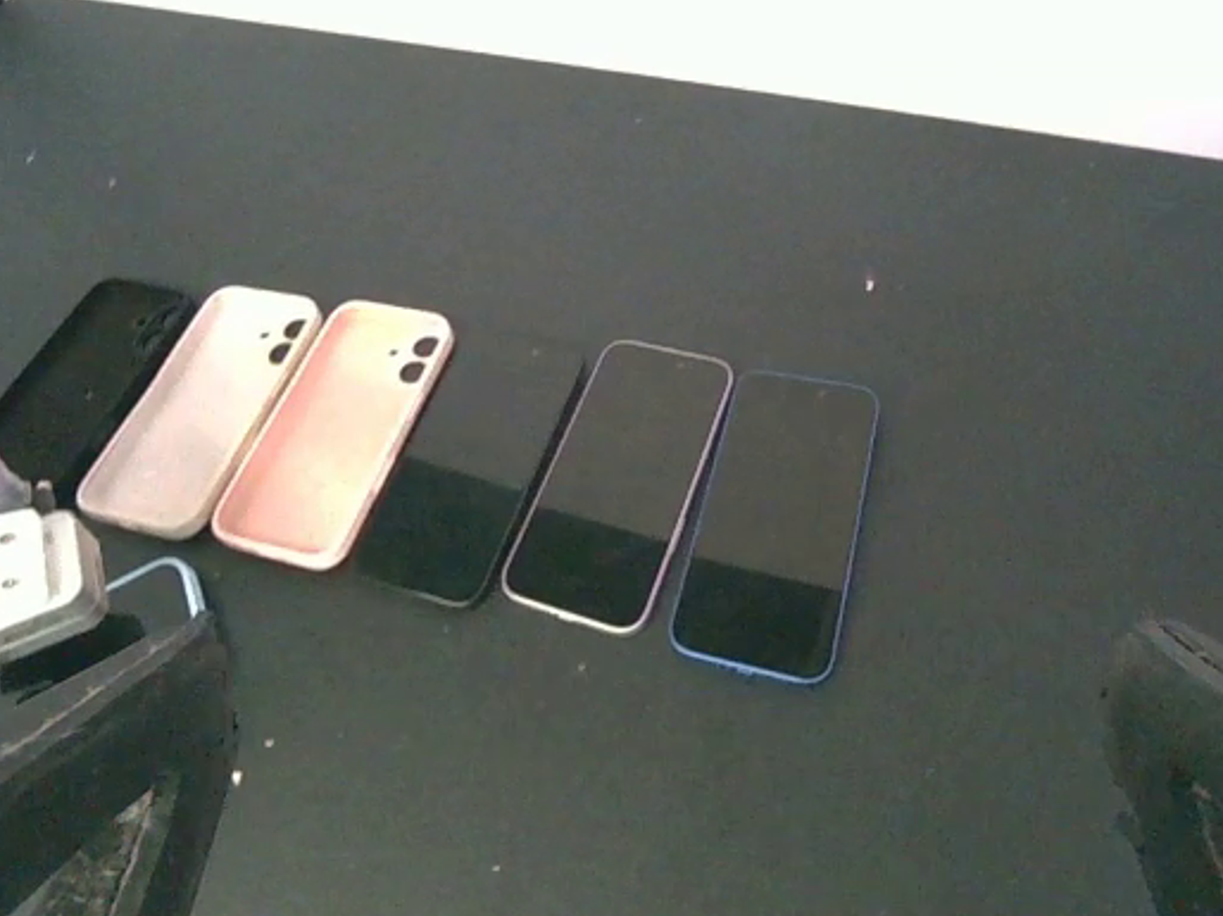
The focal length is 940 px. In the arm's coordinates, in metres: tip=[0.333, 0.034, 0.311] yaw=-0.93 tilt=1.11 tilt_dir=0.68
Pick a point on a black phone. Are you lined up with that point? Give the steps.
Black phone: at (448, 512)
Spot straight below the gripper: below the image
Gap right in the image ≈ -0.131 m
Gap up in the image ≈ 0.179 m
Image right, in the arm's axes = (cos(yaw), sin(yaw)) = (cos(-0.93), sin(-0.93)) = (0.598, -0.802)
Image up, in the arm's axes = (-sin(yaw), cos(yaw)) = (0.802, 0.598)
Move = gap right × image right + gap up × image up = -0.131 × (0.598, -0.802) + 0.179 × (0.802, 0.598) = (0.065, 0.212) m
Goal = tip + move = (0.333, 0.034) + (0.065, 0.212) = (0.398, 0.246) m
Length of the move = √(0.065² + 0.212²) = 0.222 m
Lined up (within 0.02 m)? 0.222 ≥ 0.02, so no
